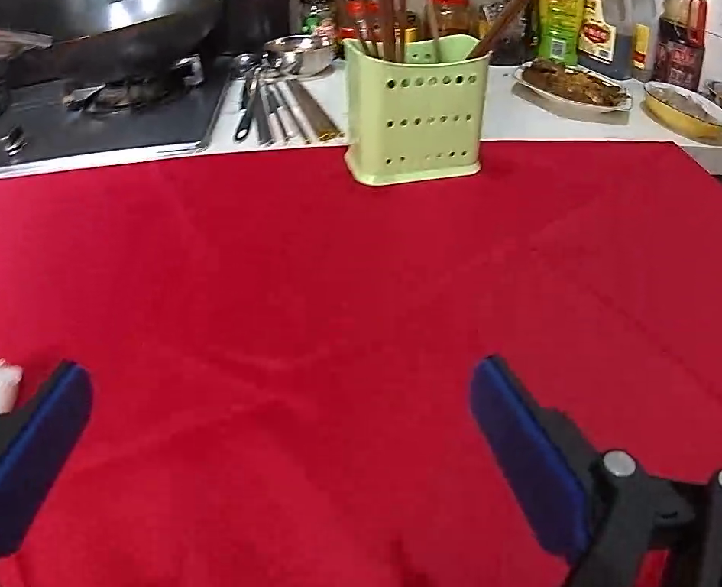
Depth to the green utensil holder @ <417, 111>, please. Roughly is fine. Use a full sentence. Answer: In this image, the depth of the green utensil holder @ <417, 111> is roughly 17 inches.
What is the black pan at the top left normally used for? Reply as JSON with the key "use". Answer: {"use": "cooking food"}
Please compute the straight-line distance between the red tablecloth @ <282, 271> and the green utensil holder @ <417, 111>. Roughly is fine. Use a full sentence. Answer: The Euclidean distance from the red tablecloth @ <282, 271> to the green utensil holder @ <417, 111> measures 8 inches.
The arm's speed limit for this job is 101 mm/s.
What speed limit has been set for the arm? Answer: 101 mm/s
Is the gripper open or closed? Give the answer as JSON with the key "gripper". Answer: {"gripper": "open"}
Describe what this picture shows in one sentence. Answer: A gripper's two jaws reach over a red cloth on a kitchen counter, with a green utensil holder, a stove with a pan, and various dishes and bottles behind it.
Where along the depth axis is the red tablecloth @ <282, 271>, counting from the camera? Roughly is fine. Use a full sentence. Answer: The picture puts the red tablecloth @ <282, 271> at a depth of 15 inches.
